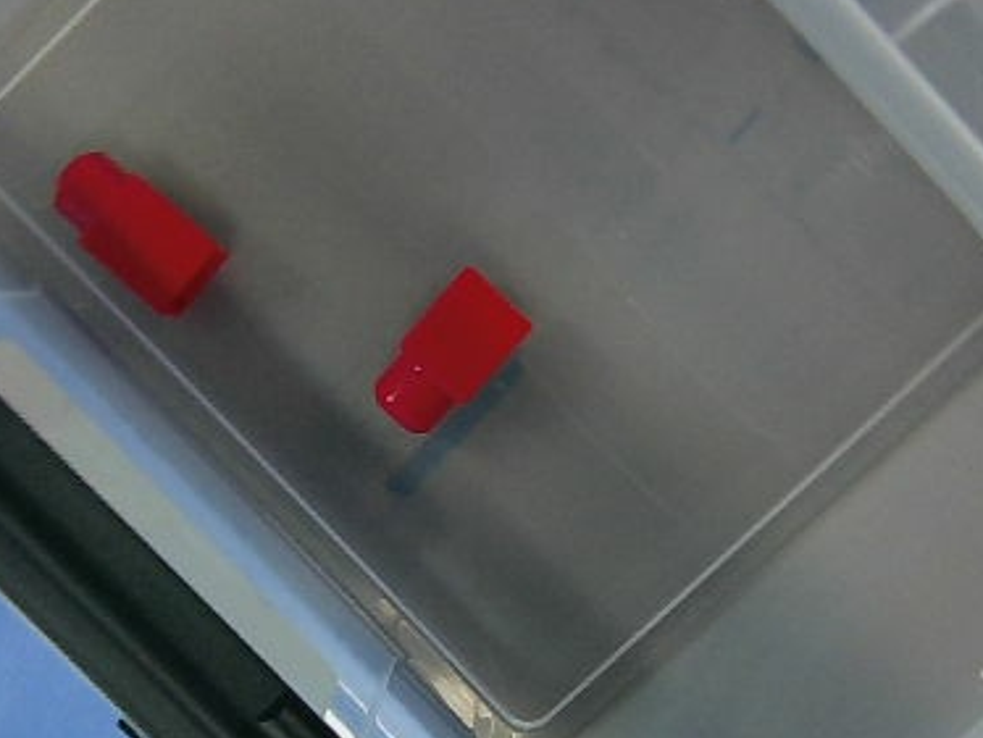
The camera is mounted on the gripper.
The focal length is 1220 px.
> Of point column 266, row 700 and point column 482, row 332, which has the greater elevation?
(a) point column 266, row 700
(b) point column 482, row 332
(a)
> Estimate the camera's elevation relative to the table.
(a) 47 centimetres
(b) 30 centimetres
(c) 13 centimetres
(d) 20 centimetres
(a)
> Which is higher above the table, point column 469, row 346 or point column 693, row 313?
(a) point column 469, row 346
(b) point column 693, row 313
(a)
